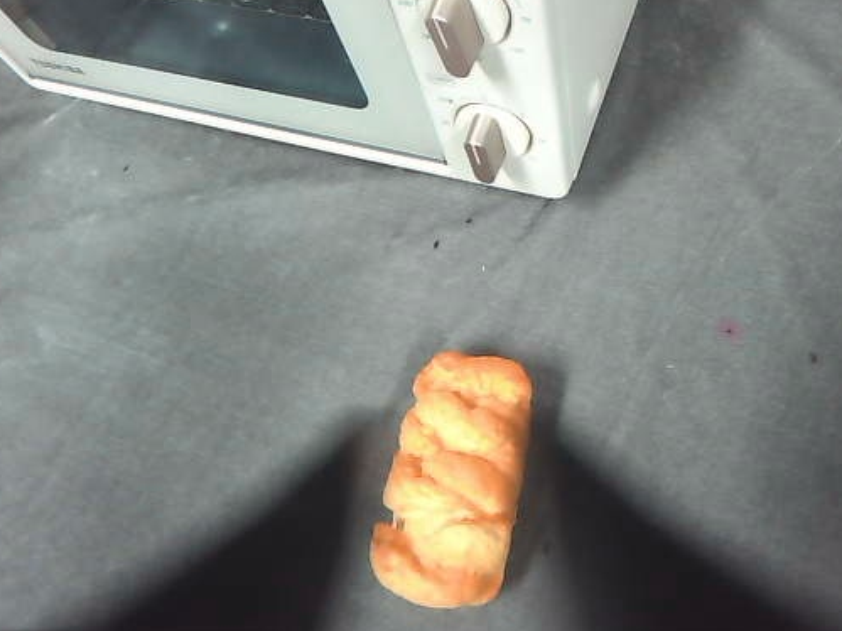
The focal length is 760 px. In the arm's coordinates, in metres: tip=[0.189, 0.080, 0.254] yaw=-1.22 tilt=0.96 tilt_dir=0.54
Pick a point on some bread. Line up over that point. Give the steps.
Bread: pixel (454, 478)
Where the gripper would land: (584, 615)
Gap right in the picture ≈ -0.045 m
Gap up in the picture ≈ 0.048 m
Picture right, in the arm's axes = (cos(yaw), sin(yaw)) = (cos(-1.22), sin(-1.22)) = (0.344, -0.939)
Picture up, in the arm's axes = (-sin(yaw), cos(yaw)) = (0.939, 0.344)
Move = gap right × picture right + gap up × picture up = -0.045 × (0.344, -0.939) + 0.048 × (0.939, 0.344) = (0.030, 0.059) m
Goal = tip + move = (0.189, 0.080) + (0.030, 0.059) = (0.219, 0.139) m
Length of the move = √(0.030² + 0.059²) = 0.066 m
Lined up to begin with (within 0.02 m)? 0.066 ≥ 0.02, so no
